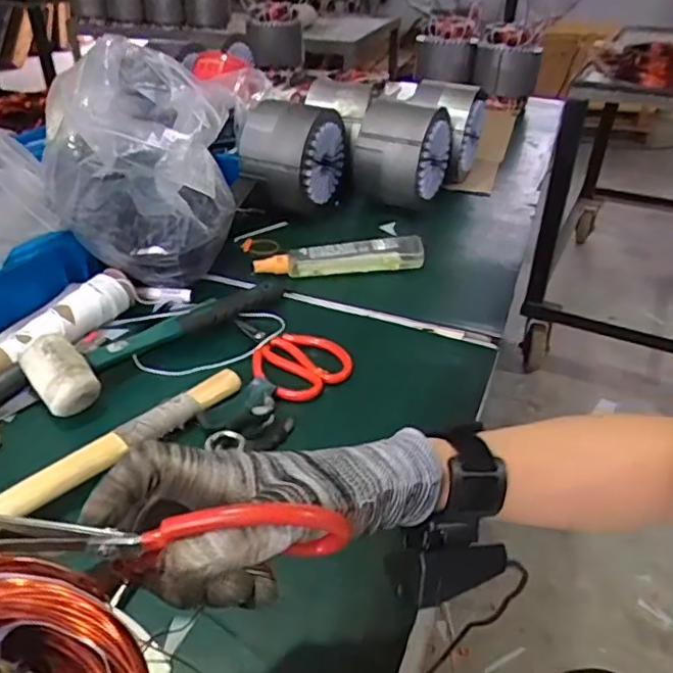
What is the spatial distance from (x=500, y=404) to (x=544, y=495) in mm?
1349

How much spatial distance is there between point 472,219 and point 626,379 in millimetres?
1069

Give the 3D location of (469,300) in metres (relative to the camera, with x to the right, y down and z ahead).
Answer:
(0.167, -0.045, 0.758)

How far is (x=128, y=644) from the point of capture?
8.00 inches

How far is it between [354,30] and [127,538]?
2.414 metres

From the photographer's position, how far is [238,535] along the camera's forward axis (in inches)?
9.73

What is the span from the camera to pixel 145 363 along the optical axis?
2.030 feet

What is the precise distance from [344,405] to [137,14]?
5.693 ft

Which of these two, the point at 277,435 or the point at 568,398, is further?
the point at 568,398

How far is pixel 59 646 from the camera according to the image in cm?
19.8

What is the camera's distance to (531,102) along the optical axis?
5.098ft

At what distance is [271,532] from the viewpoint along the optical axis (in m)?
0.254

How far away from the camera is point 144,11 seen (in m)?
1.826

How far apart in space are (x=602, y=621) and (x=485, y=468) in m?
1.041

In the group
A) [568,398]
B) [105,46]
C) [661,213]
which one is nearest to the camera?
[105,46]

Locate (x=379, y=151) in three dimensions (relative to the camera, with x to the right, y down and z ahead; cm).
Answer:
(6.1, -26.4, 86.1)

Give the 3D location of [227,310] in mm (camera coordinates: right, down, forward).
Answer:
(-121, -28, 666)

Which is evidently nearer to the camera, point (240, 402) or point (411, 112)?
point (240, 402)

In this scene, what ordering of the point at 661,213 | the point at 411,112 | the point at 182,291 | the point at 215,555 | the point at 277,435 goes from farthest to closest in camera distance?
the point at 661,213
the point at 411,112
the point at 182,291
the point at 277,435
the point at 215,555

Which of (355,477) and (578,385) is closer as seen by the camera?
(355,477)

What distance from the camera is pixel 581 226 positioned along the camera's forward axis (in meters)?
2.221

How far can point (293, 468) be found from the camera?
11.26 inches

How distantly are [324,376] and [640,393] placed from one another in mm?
1461
